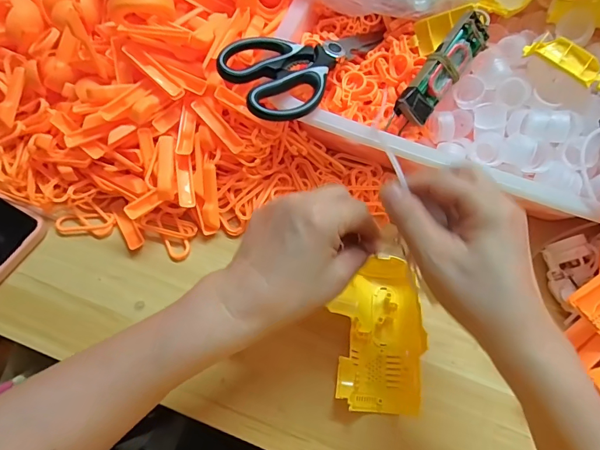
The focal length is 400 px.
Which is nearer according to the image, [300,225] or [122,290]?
[300,225]

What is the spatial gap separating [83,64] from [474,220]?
38.3 cm

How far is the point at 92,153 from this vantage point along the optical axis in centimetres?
38.5

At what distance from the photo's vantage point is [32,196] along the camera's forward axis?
0.402 metres

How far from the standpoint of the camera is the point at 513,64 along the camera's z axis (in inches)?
14.73

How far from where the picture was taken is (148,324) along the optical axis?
257 millimetres

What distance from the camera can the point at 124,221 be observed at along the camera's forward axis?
40.5 cm

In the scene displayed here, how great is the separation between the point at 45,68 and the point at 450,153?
38.6cm

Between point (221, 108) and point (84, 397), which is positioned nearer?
point (84, 397)

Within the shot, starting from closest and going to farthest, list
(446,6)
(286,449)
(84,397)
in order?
(84,397) < (286,449) < (446,6)

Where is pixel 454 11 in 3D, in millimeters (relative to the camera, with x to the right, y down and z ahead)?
(148, -203, 369)

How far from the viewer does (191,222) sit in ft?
1.331

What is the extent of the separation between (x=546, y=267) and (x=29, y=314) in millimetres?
484

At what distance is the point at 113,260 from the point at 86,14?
0.786ft

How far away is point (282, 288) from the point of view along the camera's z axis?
0.810 ft

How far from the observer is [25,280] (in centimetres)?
39.1

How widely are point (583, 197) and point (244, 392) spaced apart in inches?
13.03

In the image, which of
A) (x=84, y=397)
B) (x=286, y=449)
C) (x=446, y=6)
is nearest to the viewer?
(x=84, y=397)

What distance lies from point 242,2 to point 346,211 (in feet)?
0.838

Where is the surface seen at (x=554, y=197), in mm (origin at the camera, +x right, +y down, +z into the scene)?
(220, -23, 327)

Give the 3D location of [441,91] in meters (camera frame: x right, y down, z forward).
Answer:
(0.127, -0.120, 0.347)

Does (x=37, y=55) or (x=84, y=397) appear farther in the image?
(x=37, y=55)

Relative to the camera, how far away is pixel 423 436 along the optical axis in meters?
0.327
